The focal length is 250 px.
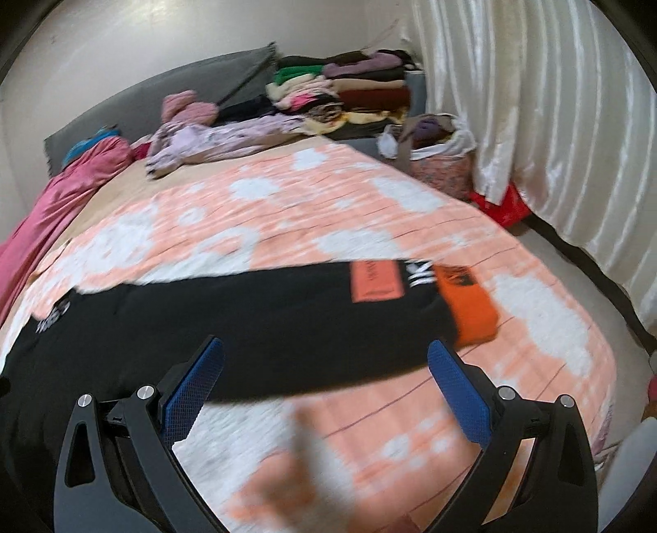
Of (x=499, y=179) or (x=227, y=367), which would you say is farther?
(x=499, y=179)

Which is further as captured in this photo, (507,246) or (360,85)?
(360,85)

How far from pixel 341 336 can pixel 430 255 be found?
140 millimetres

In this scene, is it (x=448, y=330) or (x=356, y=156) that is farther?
(x=356, y=156)

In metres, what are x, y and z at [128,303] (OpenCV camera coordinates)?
(-0.231, 0.039, 0.225)

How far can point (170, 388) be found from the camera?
0.219 ft

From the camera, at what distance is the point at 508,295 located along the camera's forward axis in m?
0.208

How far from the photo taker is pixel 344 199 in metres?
0.373

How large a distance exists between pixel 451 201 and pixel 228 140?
69.4 centimetres

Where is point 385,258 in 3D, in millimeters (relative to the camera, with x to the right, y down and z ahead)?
(62, -12, 258)

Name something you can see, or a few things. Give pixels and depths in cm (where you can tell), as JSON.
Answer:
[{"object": "pale satin curtain", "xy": [534, 123]}, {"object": "bright orange ribbed cuff", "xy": [468, 304], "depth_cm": 18.9}]

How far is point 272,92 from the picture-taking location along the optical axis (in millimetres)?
1484

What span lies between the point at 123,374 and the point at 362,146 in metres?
1.568

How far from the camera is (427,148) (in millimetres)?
1152

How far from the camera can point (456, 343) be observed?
0.569 ft

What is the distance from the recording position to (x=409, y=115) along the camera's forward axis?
4.700 ft

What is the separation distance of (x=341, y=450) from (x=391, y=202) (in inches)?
12.67

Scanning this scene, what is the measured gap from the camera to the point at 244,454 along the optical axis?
4.91 inches
